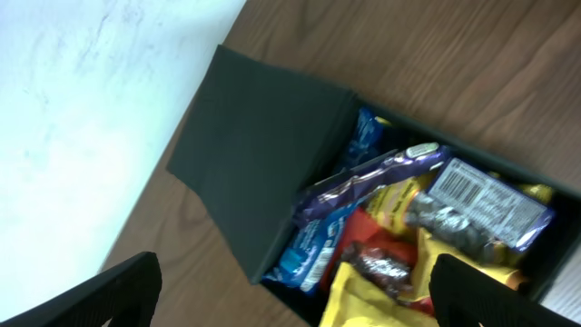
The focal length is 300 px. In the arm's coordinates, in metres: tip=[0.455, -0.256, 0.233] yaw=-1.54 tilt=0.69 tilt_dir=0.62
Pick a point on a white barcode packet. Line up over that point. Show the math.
White barcode packet: pixel (501, 210)
Spot straight below the gripper: (381, 220)
Error right in the image ≈ 0.090 m
Error up in the image ≈ 0.013 m
Image right, in the arm's axes = (cos(yaw), sin(yaw)) = (cos(-1.54), sin(-1.54)) = (0.031, -1.000)
Image up, in the arm's axes = (-sin(yaw), cos(yaw)) = (1.000, 0.031)
Move = error right × image right + error up × image up = 0.090 × (0.031, -1.000) + 0.013 × (1.000, 0.031) = (0.016, -0.090) m
Target = tip + move = (0.455, -0.256) + (0.016, -0.090) = (0.471, -0.346) m
Length of the move = √(0.016² + (-0.090)²) = 0.091 m
Lined up already (within 0.02 m)? 0.091 ≥ 0.02, so no
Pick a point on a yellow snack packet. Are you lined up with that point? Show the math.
Yellow snack packet: pixel (359, 305)
Spot straight below the gripper: (381, 220)
Error right in the image ≈ -0.012 m
Error up in the image ≈ -0.066 m
Image right, in the arm's axes = (cos(yaw), sin(yaw)) = (cos(-1.54), sin(-1.54)) = (0.031, -1.000)
Image up, in the arm's axes = (-sin(yaw), cos(yaw)) = (1.000, 0.031)
Move = error right × image right + error up × image up = -0.012 × (0.031, -1.000) + (-0.066) × (1.000, 0.031) = (-0.066, 0.010) m
Target = tip + move = (0.455, -0.256) + (-0.066, 0.010) = (0.389, -0.246) m
Length of the move = √((-0.066)² + 0.010²) = 0.067 m
Lined up (within 0.02 m)? 0.067 ≥ 0.02, so no
